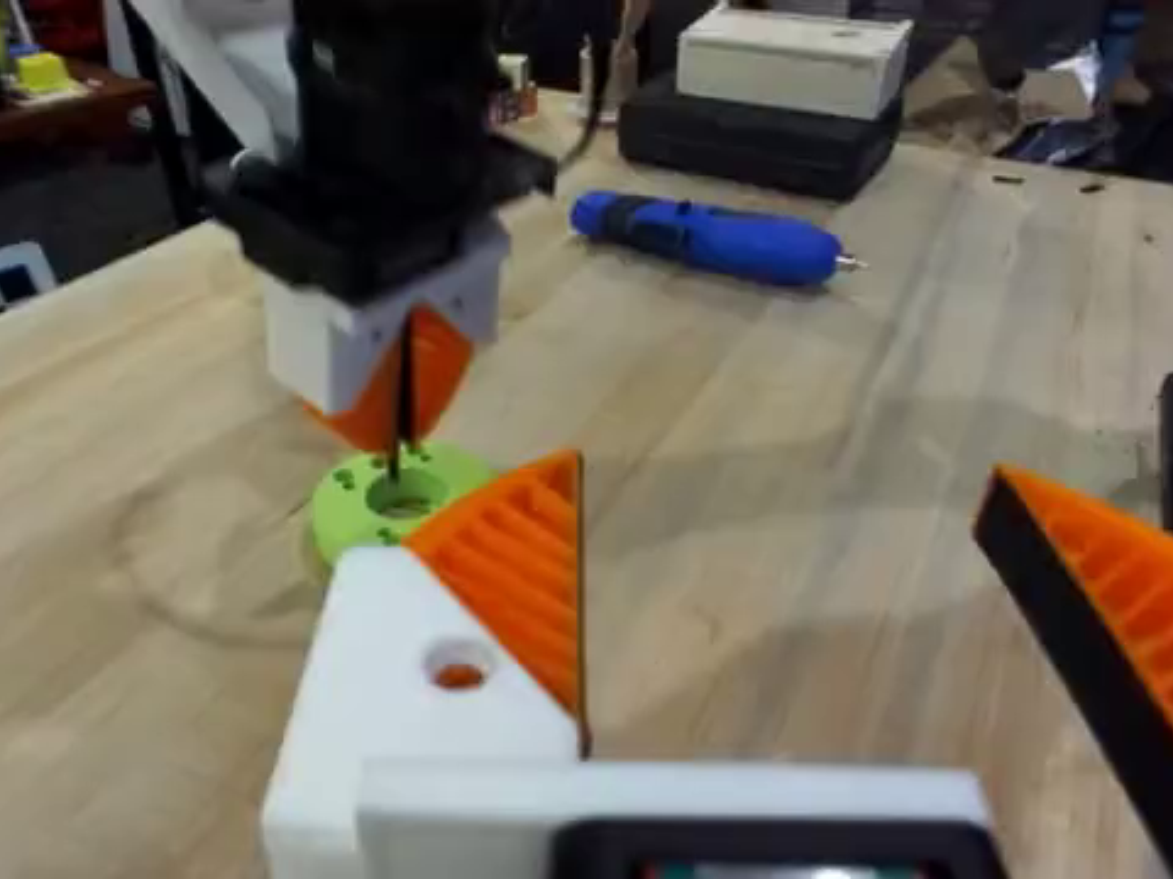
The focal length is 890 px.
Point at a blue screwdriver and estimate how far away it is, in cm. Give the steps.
Location: (768, 247)
Edges: (570, 215), (864, 264)
Span in pixels = sqrt((864 - 570)^2 + (264 - 215)^2) = 298 px
True span ≈ 22.6 cm
Depth = focal length * true span / span in pixels = 890 * 22.6 / 298 = 67.5 cm
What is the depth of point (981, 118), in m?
0.98
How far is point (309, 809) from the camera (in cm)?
11.1
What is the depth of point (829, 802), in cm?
10.0
